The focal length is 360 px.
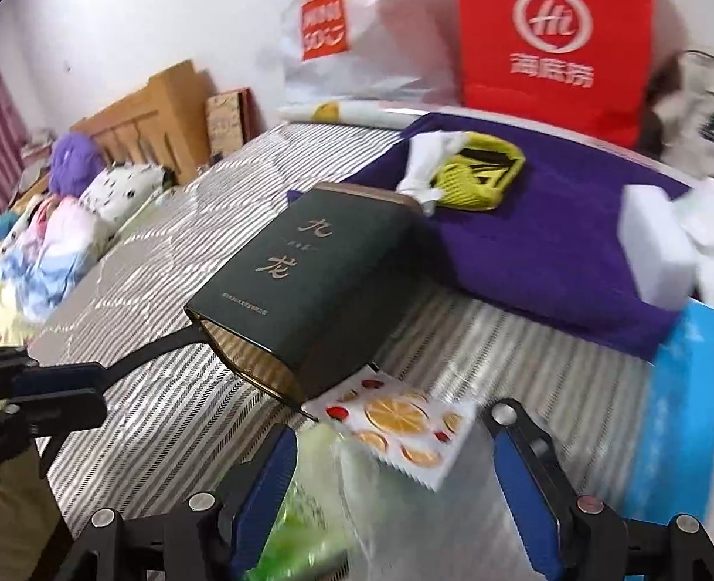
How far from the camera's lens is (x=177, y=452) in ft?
0.590

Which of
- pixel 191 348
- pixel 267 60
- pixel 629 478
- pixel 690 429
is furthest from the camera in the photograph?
pixel 267 60

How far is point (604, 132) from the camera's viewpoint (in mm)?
322

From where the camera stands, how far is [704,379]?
0.093 metres

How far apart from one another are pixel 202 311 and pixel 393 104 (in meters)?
0.361

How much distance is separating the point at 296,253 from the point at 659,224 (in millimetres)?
216

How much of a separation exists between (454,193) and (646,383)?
0.191 metres

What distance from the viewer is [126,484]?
0.168 metres

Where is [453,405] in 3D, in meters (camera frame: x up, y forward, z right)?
(-0.058, 0.171, 0.048)

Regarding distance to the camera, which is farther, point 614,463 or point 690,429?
point 614,463

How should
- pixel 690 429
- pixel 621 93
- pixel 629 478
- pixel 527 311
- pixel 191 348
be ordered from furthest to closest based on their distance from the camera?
1. pixel 621 93
2. pixel 191 348
3. pixel 527 311
4. pixel 629 478
5. pixel 690 429

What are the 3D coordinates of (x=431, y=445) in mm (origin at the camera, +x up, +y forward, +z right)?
(-64, 137, 30)

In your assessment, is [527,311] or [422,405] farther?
[527,311]

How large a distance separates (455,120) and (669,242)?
25.2 cm

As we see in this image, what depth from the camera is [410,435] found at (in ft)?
0.459

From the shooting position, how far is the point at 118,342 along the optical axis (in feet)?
0.840

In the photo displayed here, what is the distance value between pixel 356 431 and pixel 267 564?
2.73 inches

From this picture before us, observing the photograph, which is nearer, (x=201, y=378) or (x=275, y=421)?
(x=275, y=421)

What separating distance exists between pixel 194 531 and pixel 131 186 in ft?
4.244

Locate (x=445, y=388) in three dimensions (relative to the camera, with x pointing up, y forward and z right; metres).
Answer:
(-0.051, 0.180, 0.046)

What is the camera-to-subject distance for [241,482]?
8.0 cm

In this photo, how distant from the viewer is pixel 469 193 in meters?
0.256

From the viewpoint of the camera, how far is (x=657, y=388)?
134mm
